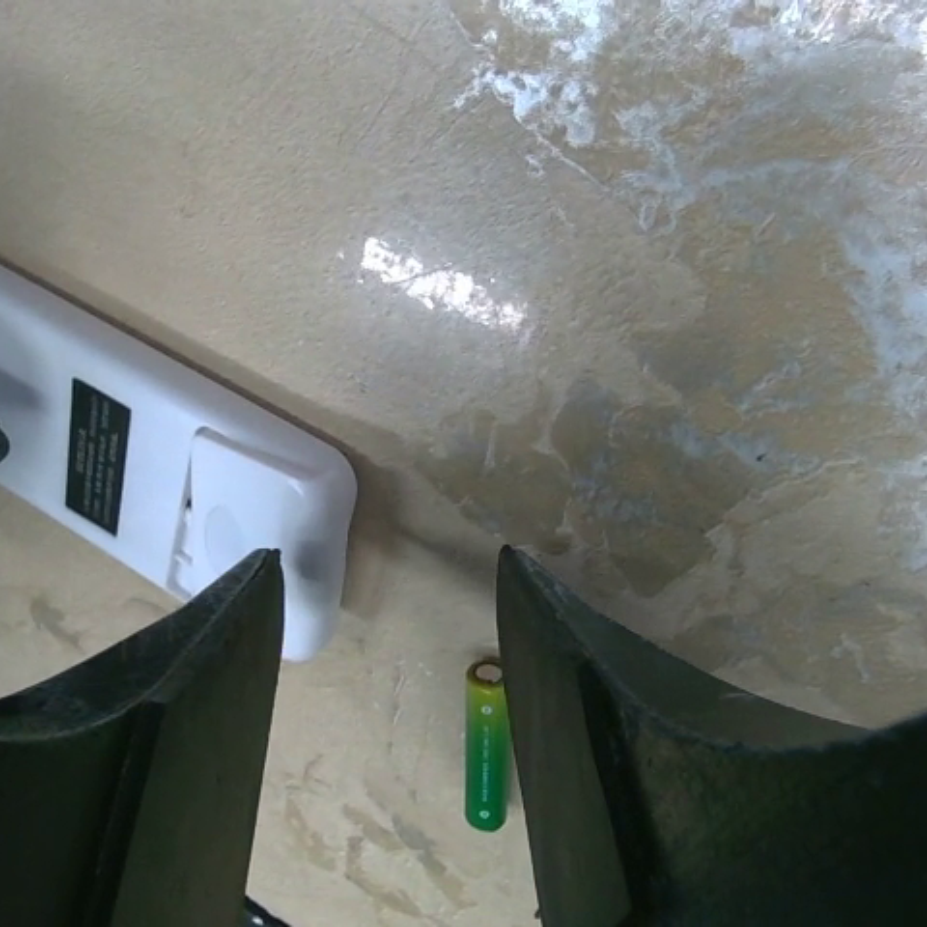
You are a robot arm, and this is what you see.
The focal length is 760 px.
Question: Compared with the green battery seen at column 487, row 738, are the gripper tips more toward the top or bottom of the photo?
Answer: top

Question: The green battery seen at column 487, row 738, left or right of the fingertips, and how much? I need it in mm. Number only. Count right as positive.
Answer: 22

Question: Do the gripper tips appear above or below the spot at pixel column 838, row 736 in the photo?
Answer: above

